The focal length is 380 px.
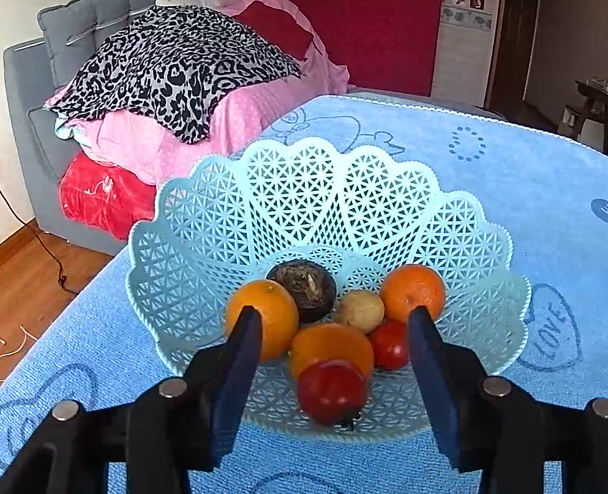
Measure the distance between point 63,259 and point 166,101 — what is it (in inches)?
34.79

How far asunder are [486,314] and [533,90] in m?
5.55

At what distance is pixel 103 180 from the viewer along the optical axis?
1.22 metres

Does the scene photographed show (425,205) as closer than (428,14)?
Yes

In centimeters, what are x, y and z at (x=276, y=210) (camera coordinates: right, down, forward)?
(-2.0, -2.6, 26.8)

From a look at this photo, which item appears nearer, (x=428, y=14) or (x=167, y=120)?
(x=167, y=120)

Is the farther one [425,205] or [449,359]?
[425,205]

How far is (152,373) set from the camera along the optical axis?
0.18m

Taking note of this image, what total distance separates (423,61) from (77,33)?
9.258 ft

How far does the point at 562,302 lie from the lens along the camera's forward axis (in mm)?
228

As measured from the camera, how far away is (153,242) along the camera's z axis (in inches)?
7.60

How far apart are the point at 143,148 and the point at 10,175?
32.59 inches

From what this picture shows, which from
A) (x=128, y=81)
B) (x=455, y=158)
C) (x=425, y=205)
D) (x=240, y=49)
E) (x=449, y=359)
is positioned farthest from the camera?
(x=240, y=49)

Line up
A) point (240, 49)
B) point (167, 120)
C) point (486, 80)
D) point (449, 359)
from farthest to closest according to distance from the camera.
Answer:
point (486, 80)
point (240, 49)
point (167, 120)
point (449, 359)

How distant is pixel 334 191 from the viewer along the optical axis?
0.28m

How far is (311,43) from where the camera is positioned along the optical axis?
189.7cm

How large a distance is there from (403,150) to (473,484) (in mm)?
345

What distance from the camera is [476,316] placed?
0.639 feet

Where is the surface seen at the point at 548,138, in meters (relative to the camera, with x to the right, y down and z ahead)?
(0.336, -0.147, 0.425)

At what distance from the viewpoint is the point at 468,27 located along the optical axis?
2900 mm

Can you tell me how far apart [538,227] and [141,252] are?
1.060 ft

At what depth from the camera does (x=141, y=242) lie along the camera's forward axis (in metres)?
0.18

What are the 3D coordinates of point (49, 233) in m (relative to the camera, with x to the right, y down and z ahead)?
(-1.217, -0.042, 1.497)
